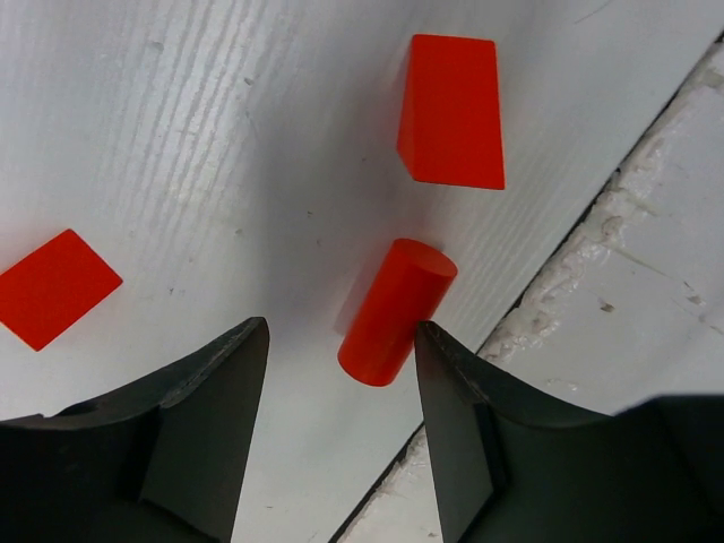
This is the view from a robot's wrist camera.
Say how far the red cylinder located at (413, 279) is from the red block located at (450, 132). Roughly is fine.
5 centimetres
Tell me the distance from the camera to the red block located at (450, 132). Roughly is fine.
12 centimetres
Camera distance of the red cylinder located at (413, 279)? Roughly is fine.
14 centimetres
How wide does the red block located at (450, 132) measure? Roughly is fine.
3 centimetres
